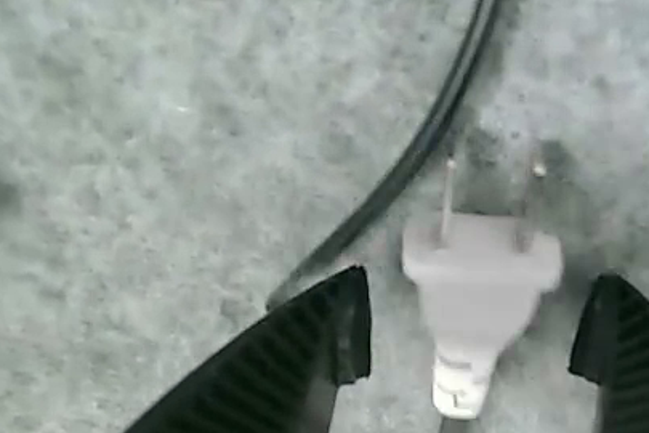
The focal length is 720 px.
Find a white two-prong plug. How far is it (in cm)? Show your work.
Location: (481, 271)
Endpoints: (421, 296), (562, 266)
Size in pixels = sqrt((562 - 421)^2 + (296 - 266)^2) = 144 px
Physical size ≈ 2.2 cm
Distance from the camera = focal length * physical size / size in pixels = 720 * 2.2 / 144 = 11.0 cm
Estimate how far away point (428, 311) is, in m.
0.115
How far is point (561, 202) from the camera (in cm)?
11.5
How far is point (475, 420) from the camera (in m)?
0.143
